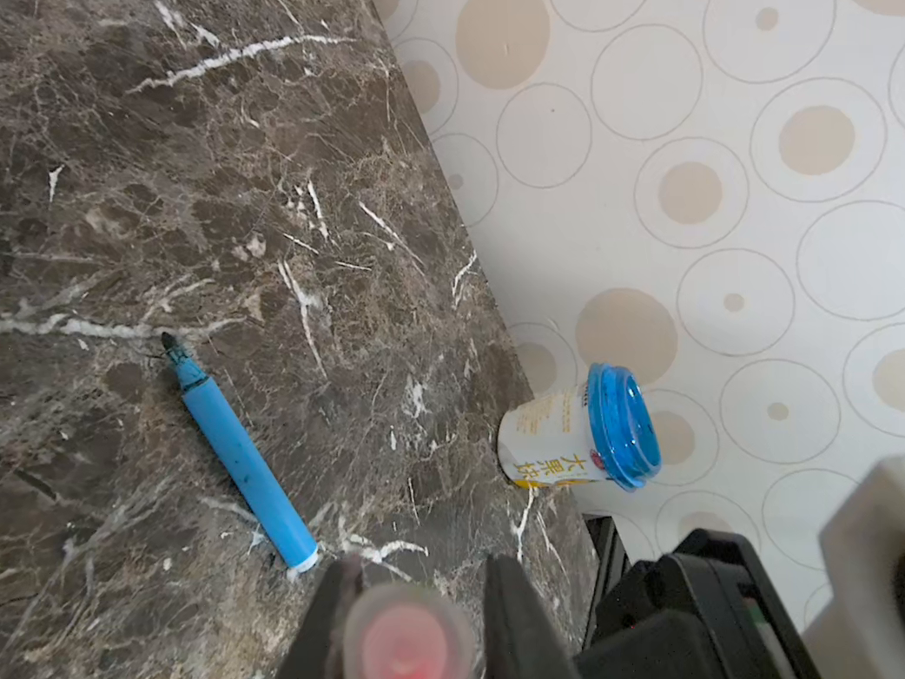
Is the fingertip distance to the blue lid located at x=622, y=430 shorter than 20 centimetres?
no
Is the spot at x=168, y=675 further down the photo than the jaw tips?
yes
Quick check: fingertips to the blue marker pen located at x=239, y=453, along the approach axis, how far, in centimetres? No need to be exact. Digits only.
13
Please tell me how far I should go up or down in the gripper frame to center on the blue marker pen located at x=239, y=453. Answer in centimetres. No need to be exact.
down: 10
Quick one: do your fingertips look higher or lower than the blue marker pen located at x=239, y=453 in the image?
lower
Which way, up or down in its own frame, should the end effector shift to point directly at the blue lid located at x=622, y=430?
down
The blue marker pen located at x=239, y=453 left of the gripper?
yes
